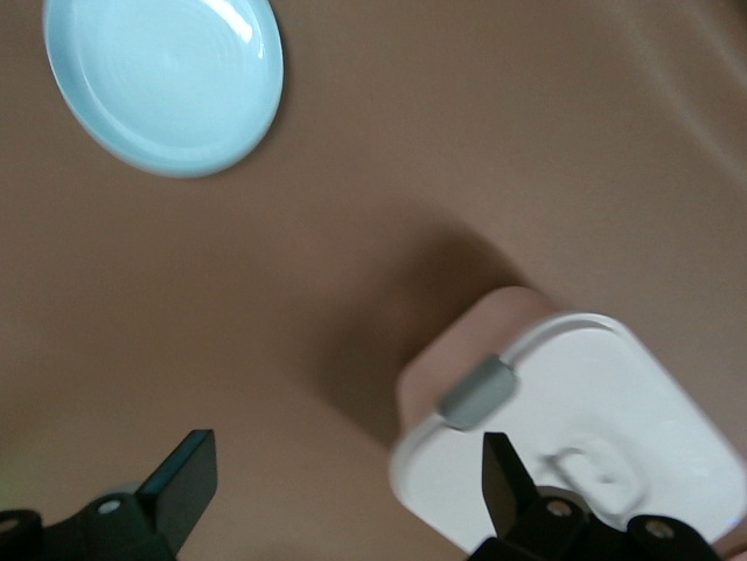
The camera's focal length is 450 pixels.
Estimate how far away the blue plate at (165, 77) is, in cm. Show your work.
True span ≈ 18.0 cm
Edge pixels: (60, 88), (283, 88)
Apparent span = 283 − 60 = 223 px
Distance = focal length × true span / apparent span = 450 × 18.0 / 223 = 36.3 cm
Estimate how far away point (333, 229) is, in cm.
45.1
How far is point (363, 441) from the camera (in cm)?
54.4
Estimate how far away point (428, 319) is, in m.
0.498
